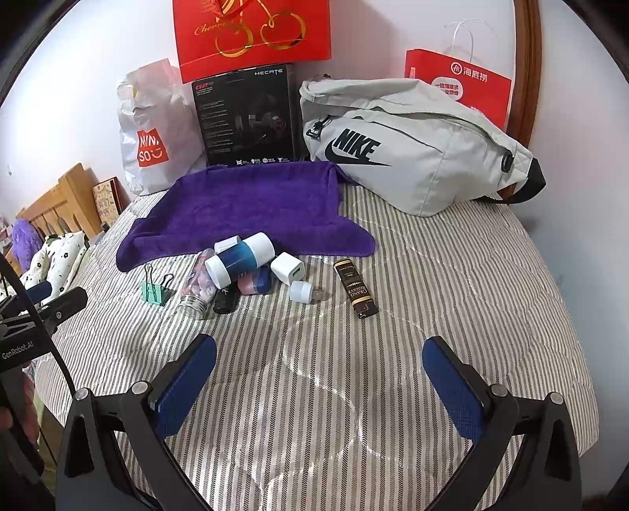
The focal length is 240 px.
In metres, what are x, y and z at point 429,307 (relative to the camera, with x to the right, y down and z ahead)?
(0.123, 0.046, 0.251)

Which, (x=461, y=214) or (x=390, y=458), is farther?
(x=461, y=214)

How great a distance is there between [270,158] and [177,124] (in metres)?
0.232

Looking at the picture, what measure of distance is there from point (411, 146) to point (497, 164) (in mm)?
139

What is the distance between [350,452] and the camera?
15.7 cm

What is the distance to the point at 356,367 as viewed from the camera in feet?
0.689

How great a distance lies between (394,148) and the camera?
1.038 feet

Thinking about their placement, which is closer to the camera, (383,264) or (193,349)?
(193,349)

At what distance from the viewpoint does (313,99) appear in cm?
35.7

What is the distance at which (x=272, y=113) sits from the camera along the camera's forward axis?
414 mm

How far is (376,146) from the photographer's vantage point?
0.338 metres

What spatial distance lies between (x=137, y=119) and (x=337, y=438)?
591mm

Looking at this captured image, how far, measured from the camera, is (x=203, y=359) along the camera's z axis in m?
0.091

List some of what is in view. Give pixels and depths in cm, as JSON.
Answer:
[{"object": "blue-and-white cylinder", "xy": [240, 263], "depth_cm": 24.9}, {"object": "white charger cube", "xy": [287, 268], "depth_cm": 26.7}, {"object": "dark brown lighter", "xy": [355, 289], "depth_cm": 26.2}, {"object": "small white plug", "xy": [302, 292], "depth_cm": 25.2}, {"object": "grey Nike bag", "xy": [409, 145], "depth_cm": 29.9}]

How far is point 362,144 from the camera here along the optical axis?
353mm

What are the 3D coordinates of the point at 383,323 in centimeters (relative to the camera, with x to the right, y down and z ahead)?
(6.7, 5.9, 24.3)

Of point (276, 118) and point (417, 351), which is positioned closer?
point (417, 351)

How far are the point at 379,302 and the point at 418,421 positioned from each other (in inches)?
5.28
